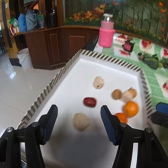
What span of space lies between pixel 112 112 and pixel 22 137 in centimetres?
17.1

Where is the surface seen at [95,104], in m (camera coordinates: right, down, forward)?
(0.024, 0.042, 0.181)

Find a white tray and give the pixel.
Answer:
(109, 67)

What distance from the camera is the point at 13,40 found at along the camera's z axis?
1252 mm

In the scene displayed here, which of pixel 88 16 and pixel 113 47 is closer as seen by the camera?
pixel 113 47

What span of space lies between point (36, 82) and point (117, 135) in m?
1.456

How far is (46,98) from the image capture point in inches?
6.78

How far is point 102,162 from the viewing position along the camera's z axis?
0.108 metres

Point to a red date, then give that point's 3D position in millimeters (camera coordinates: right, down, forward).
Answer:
(89, 102), at (12, 36, 179)

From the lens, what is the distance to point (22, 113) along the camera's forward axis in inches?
35.13

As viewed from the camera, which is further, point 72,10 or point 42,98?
point 72,10

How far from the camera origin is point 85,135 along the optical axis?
0.144m

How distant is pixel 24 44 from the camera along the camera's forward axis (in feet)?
4.877

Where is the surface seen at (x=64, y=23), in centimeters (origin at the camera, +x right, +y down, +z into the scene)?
(-28.3, -91.9, 114.6)

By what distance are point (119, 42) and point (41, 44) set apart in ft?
3.817

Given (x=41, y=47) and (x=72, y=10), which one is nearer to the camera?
(x=72, y=10)

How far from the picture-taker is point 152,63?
0.353 metres

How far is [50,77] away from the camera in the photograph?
1393 millimetres

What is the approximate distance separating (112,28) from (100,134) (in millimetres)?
468
